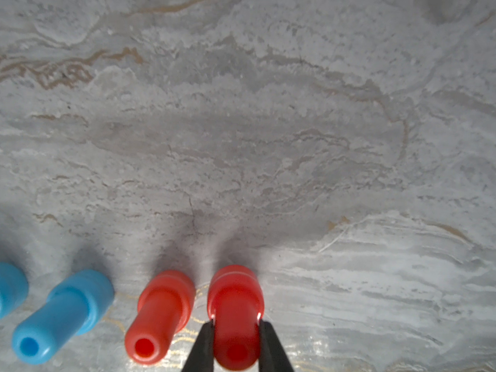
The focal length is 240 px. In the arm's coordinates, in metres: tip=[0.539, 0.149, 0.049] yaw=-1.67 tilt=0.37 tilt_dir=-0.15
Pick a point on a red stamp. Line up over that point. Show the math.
Red stamp: at (235, 299)
Spot straight below the gripper: (240, 336)
Gap right in the image ≈ -0.002 m
Gap up in the image ≈ 0.014 m
Image right, in the arm's axes = (cos(yaw), sin(yaw)) = (cos(-1.67), sin(-1.67)) = (-0.099, -0.995)
Image up, in the arm's axes = (-sin(yaw), cos(yaw)) = (0.995, -0.099)
Move = gap right × image right + gap up × image up = -0.002 × (-0.099, -0.995) + 0.014 × (0.995, -0.099) = (0.014, 0.001) m
Goal = tip + move = (0.539, 0.149) + (0.014, 0.001) = (0.553, 0.150) m
Distance to move = √(0.014² + 0.001²) = 0.014 m
Lined up already (within 0.02 m)? 0.014 < 0.02, so yes
